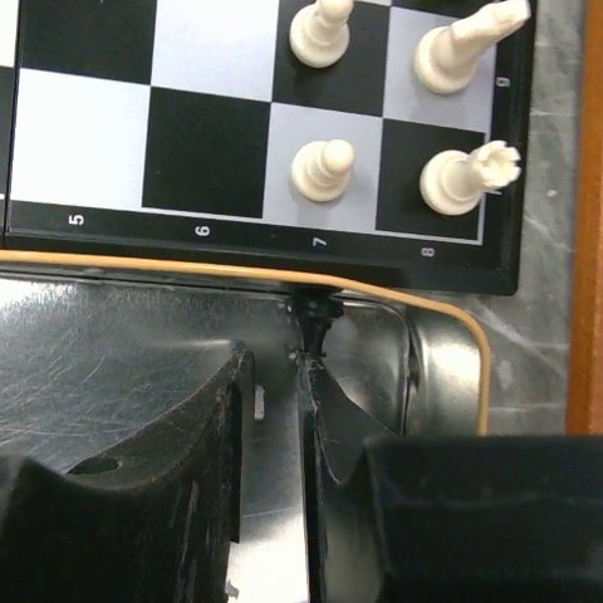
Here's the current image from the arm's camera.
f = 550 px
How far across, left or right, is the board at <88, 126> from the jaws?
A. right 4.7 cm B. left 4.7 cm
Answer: B
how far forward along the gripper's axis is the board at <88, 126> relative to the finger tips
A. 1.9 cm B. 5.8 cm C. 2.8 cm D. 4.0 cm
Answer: D
